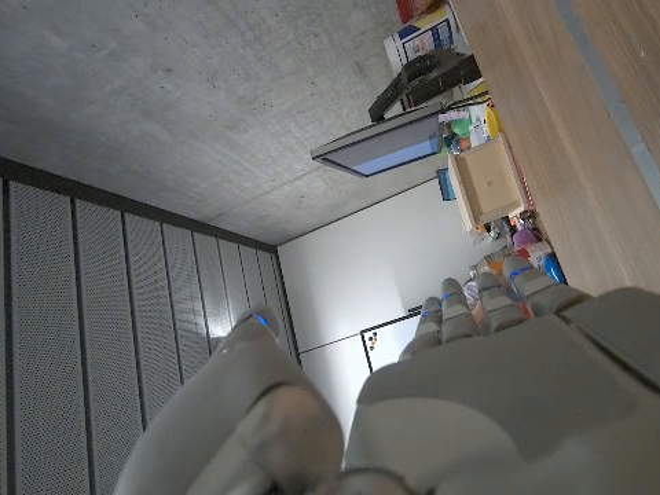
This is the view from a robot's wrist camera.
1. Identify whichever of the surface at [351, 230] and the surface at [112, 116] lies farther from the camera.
the surface at [351, 230]
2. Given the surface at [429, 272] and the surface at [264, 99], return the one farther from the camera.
the surface at [429, 272]
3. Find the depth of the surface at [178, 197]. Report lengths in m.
1.84m
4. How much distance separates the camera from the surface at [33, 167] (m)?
1.43m
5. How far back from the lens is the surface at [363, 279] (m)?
2.44m
